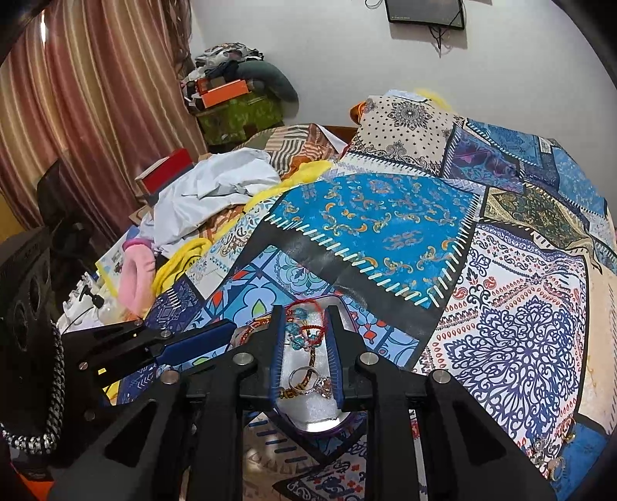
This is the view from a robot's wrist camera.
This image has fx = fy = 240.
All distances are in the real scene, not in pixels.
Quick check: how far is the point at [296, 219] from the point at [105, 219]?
152.7 centimeters
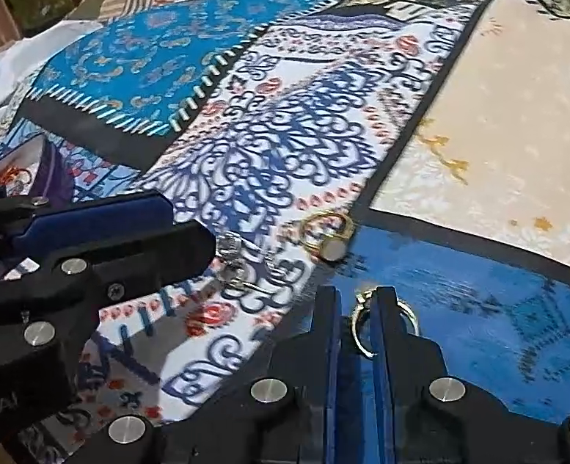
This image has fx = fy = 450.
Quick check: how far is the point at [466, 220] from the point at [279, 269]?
6.3 centimeters
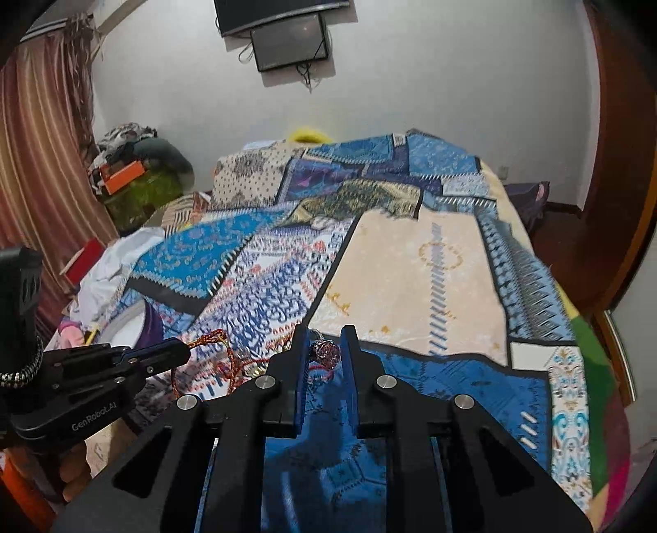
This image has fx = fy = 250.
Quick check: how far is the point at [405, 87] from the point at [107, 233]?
211.4 centimeters
